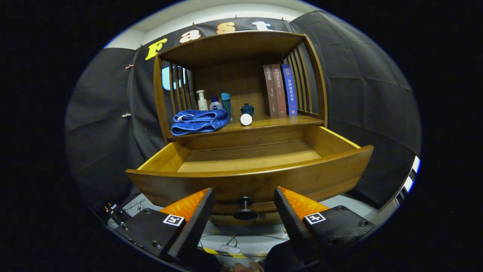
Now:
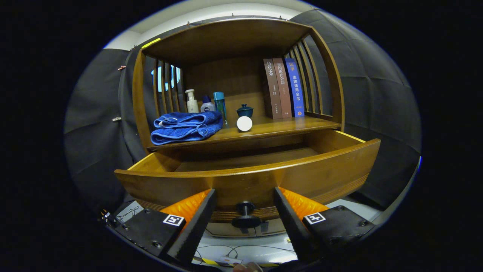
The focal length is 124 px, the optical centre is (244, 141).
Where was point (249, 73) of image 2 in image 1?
[251, 76]
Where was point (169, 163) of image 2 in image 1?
[183, 151]
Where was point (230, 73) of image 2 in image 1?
[234, 76]
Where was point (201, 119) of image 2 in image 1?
[213, 115]
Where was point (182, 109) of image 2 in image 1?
[192, 107]
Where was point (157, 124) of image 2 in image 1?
[176, 119]
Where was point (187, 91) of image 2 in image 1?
[198, 92]
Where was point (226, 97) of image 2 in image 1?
[231, 97]
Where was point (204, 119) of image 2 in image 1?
[215, 116]
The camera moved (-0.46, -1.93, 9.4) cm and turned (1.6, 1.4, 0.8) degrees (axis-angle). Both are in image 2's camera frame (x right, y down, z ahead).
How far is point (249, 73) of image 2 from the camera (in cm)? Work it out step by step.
Match in image 1: (251, 76)
Lens distortion: too large to triangulate
Estimated depth ≈ 52.2 cm
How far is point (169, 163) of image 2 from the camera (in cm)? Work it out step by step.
Match in image 1: (183, 151)
Lens distortion: too large to triangulate
Estimated depth ≈ 33.1 cm
